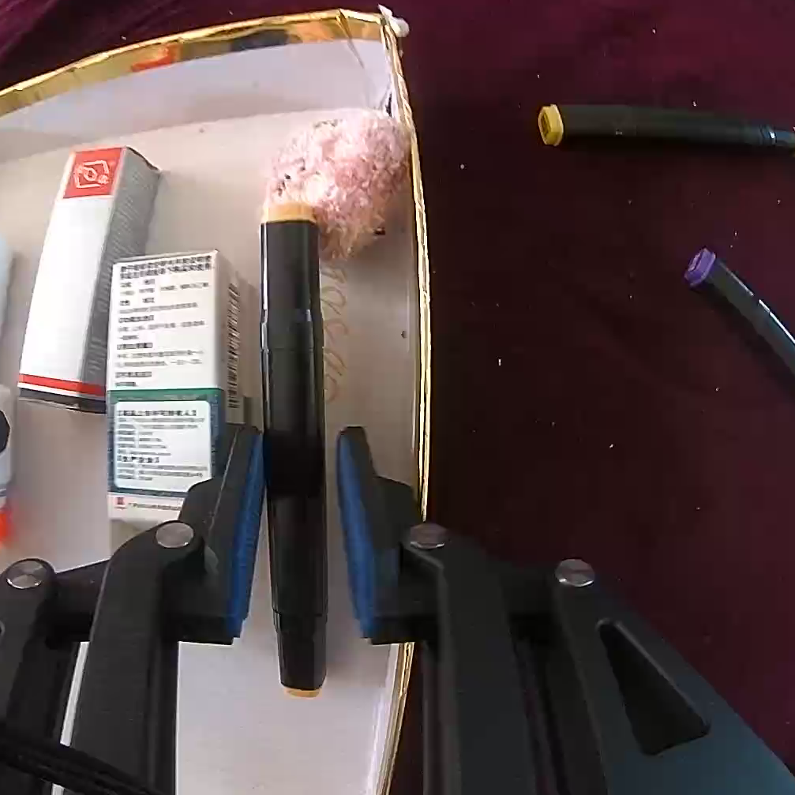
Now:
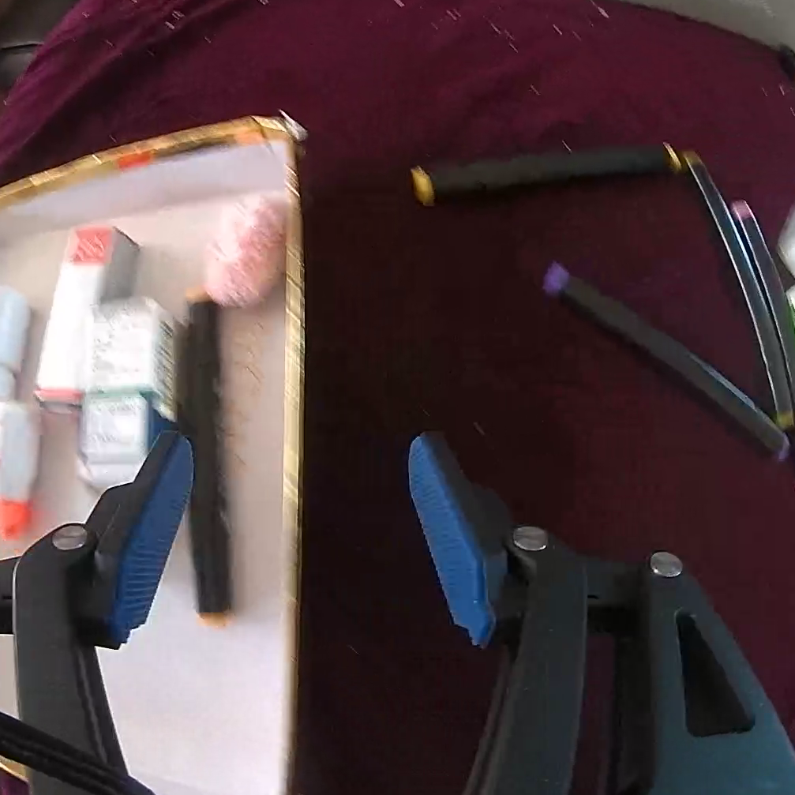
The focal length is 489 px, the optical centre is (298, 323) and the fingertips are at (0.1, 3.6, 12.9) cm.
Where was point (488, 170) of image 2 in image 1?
[617, 113]
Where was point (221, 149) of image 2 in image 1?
[279, 46]
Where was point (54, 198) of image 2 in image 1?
[48, 109]
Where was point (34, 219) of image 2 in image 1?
[20, 138]
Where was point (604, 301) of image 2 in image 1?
[744, 299]
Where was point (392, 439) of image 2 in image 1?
[511, 453]
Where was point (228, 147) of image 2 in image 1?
[290, 44]
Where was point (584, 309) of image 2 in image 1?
[723, 302]
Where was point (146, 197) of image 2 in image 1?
[172, 109]
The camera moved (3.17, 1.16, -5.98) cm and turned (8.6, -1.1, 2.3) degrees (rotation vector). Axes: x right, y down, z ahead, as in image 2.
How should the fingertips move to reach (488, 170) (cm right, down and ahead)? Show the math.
In image 1: (617, 113)
Lens distortion: too large to triangulate
Depth ~ 20.6 cm
Right of the camera ~ 8.8 cm
Down from the camera ~ -7.1 cm
From the fingertips = (right, down, depth) - fingertips = (8.8, -7.1, 20.6) - (0.1, 3.6, 12.9) = (8.7, -10.7, 7.7) cm
Would closing now pinch that exact spot? no
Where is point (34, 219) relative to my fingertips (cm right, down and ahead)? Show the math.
In image 1: (20, 138)
Lens distortion: too large to triangulate
Depth ~ 26.8 cm
Right of the camera ~ -16.5 cm
Down from the camera ~ -6.5 cm
From the fingertips = (right, down, depth) - fingertips = (-16.5, -6.5, 26.8) - (0.1, 3.6, 12.9) = (-16.6, -10.1, 13.9) cm
Would closing now pinch that exact spot? no
